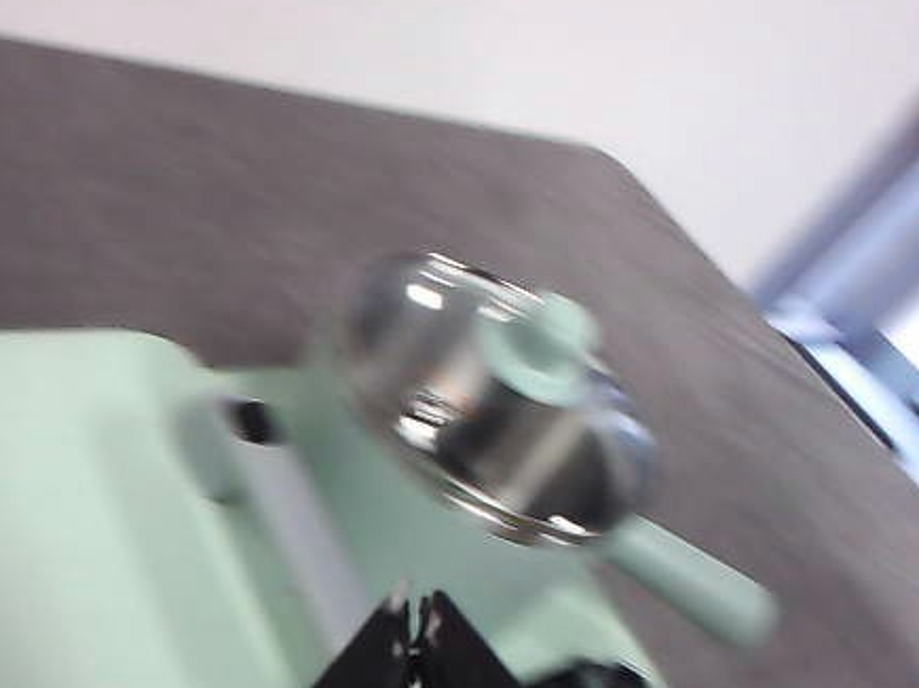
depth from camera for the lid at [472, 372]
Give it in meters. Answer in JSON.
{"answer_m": 0.387}

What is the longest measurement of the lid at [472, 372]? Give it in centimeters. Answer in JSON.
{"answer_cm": 14.9}

